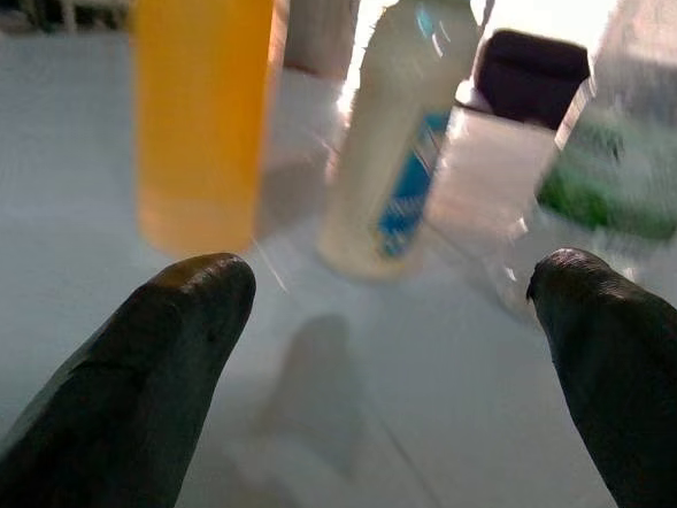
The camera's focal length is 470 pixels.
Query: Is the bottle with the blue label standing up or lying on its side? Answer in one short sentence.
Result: The bottle with the blue label is standing upright.
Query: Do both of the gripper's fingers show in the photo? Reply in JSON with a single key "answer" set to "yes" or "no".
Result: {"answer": "yes"}
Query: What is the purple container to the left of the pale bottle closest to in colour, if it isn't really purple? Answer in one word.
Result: Orange
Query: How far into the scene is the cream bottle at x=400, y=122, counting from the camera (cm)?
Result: 18.6 centimetres
